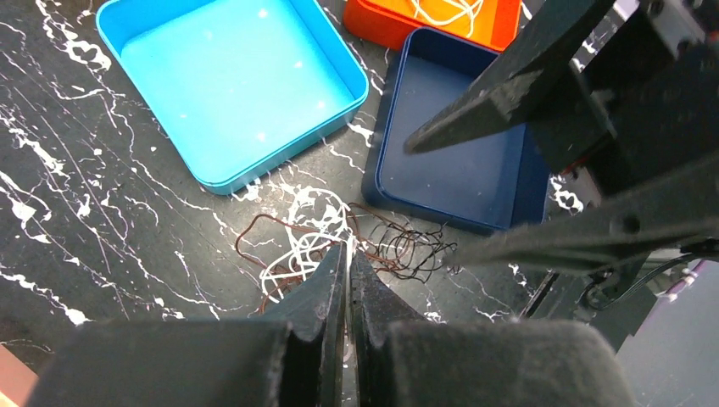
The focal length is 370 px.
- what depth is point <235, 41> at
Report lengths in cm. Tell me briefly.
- Point <235, 41> appears at a camera distance of 38.3 centimeters.
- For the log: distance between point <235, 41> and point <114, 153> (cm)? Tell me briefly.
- The 3D distance between point <235, 41> and point <114, 153> comes to 16.5 centimeters.
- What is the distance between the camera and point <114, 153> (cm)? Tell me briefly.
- The range from the camera to point <114, 153> is 34.7 centimeters.
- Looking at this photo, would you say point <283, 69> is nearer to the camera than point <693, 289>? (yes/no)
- Yes.
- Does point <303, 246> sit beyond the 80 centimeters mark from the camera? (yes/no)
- No.
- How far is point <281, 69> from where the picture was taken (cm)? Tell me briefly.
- Point <281, 69> has a depth from the camera of 39.0 centimeters.
